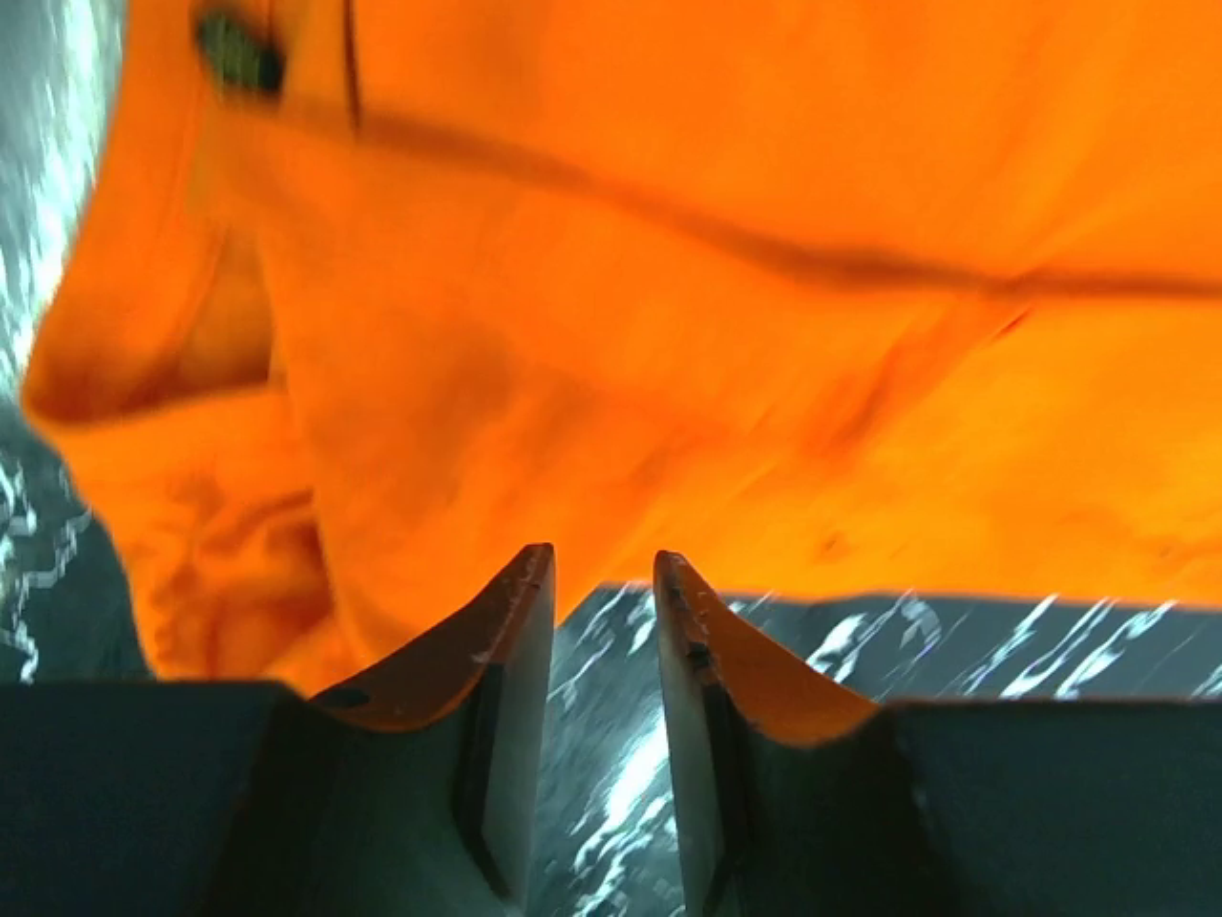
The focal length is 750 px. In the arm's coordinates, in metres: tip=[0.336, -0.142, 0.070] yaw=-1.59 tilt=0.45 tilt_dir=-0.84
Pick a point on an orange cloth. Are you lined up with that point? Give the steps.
Orange cloth: pixel (825, 297)
Spot straight below the gripper: (553, 465)
Gap right in the picture ≈ 0.069 m
Gap up in the picture ≈ 0.034 m
Picture right, in the arm's axes = (cos(yaw), sin(yaw)) = (cos(-1.59), sin(-1.59)) = (-0.019, -1.000)
Picture up, in the arm's axes = (-sin(yaw), cos(yaw)) = (1.000, -0.019)
Move = gap right · picture right + gap up · picture up = 0.069 · (-0.019, -1.000) + 0.034 · (1.000, -0.019) = (0.033, -0.070) m
New position = tip + move = (0.336, -0.142) + (0.033, -0.070) = (0.369, -0.212) m
Distance to move = √(0.033² + (-0.070)²) = 0.077 m
Lined up (within 0.02 m)? 0.077 ≥ 0.02, so no
